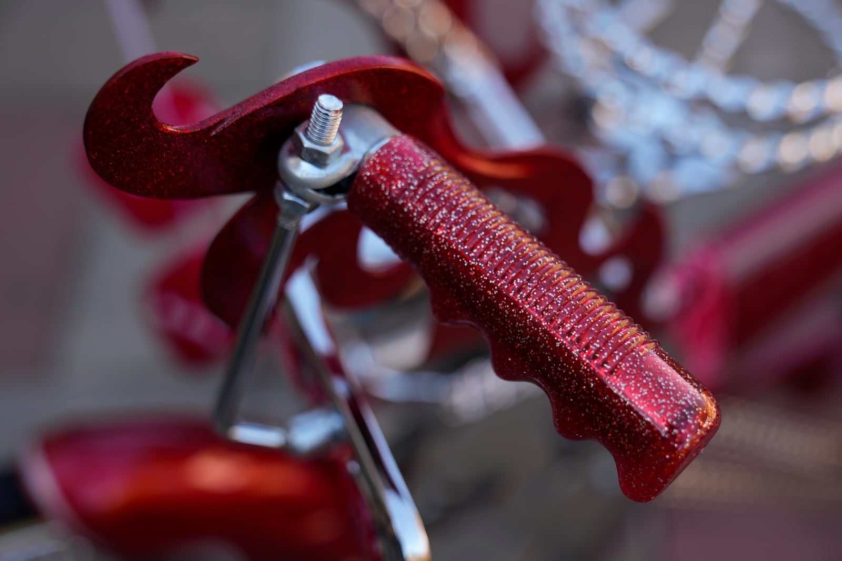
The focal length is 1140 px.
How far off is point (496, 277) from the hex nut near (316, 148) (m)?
Approximately 0.060 m.
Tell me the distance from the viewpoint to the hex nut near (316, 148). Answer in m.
It's about 0.308 m away.
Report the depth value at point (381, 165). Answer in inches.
Point (381, 165) sits about 12.2 in away.
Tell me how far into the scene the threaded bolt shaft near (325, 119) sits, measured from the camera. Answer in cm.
It's 30.0 cm away.
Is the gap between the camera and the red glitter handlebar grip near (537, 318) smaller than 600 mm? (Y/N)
Y.
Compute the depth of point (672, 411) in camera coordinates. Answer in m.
Depth: 0.278 m.
